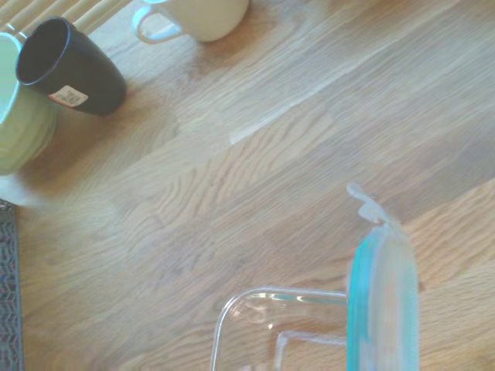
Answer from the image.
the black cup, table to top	3.9 inches
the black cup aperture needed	3.0 inches
